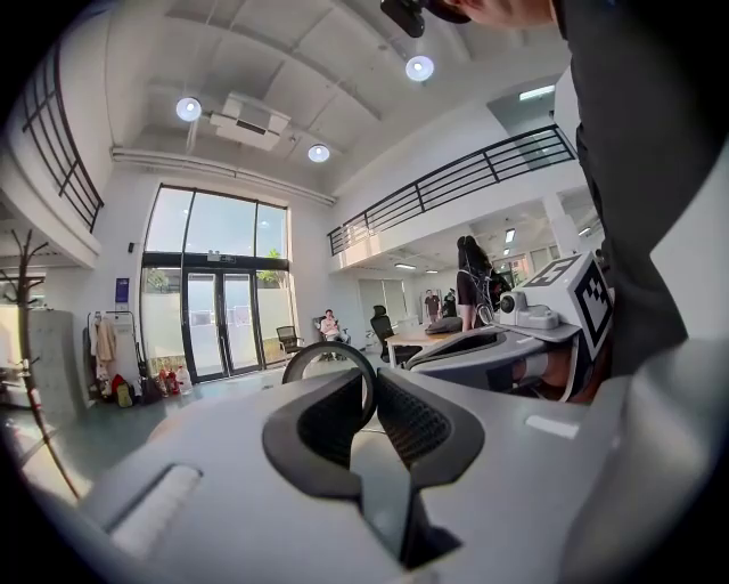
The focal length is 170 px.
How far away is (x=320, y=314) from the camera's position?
4.688m

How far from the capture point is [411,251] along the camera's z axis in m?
4.495

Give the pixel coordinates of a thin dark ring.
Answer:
[328,363]

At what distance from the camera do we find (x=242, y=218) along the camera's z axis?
3.702 meters

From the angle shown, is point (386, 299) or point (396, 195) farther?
point (386, 299)

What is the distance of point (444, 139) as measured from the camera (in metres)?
2.862

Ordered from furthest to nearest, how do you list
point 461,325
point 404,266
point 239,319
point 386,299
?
point 386,299 → point 404,266 → point 239,319 → point 461,325

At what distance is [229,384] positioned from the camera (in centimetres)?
255.0

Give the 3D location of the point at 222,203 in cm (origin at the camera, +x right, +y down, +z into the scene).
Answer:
(-364.4, -213.7, 332.8)

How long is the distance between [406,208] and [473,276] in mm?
2839

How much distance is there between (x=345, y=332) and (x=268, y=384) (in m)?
2.159

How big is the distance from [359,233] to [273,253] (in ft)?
7.849

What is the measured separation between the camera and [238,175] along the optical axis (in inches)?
126.86

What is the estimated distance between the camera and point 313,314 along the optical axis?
14.884 feet

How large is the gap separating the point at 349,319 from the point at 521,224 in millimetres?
5367

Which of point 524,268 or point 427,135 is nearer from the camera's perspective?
point 427,135

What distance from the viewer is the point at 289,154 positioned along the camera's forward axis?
4.014 m

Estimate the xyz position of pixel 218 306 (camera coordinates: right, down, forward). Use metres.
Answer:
(-3.287, 0.402, 3.094)
